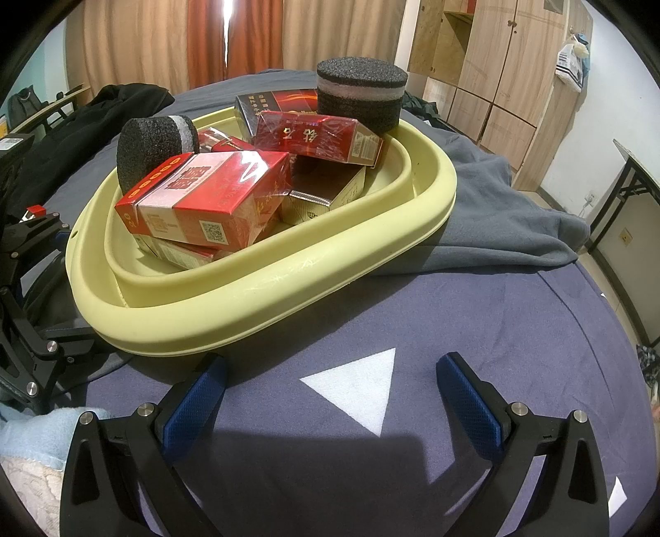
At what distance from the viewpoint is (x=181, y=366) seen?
4.20 inches

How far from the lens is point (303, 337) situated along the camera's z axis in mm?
121

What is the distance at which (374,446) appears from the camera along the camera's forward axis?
0.093 m

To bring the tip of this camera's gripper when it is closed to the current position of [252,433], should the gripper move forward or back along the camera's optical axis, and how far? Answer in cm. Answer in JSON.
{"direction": "back", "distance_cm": 3.6}

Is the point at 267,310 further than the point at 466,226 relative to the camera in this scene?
No

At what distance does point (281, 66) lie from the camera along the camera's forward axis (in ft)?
3.583

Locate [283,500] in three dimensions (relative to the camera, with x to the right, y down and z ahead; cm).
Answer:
(-1.9, 8.9, 7.6)

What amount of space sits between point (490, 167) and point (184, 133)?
0.864 feet

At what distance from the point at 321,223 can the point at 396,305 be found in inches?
2.44

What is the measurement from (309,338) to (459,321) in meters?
0.085

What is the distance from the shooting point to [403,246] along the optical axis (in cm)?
10.7

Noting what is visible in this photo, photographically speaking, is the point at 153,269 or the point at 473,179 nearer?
the point at 153,269

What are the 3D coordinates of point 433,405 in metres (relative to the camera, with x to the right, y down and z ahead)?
(0.049, 0.058, 0.104)

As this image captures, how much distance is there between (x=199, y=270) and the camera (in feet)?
0.288

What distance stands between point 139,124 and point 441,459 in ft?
0.793

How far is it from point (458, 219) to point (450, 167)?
0.135 feet

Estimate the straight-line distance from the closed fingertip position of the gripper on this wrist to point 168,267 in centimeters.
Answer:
10.7

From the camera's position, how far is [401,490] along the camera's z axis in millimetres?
80

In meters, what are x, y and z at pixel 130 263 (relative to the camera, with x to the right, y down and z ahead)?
(-0.123, -0.012, 0.124)

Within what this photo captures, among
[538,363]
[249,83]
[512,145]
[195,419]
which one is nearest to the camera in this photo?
[195,419]

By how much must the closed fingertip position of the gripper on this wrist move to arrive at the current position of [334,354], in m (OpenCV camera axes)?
(0.001, -0.002, -0.011)

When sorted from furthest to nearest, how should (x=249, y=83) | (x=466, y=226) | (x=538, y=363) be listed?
1. (x=249, y=83)
2. (x=466, y=226)
3. (x=538, y=363)

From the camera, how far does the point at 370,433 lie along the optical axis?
0.097m

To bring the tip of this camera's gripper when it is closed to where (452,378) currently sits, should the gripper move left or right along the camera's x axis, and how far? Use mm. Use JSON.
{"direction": "right", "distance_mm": 52}

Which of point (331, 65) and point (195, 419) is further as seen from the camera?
point (331, 65)

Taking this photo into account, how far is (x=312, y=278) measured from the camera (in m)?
0.086

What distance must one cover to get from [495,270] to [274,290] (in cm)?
15.6
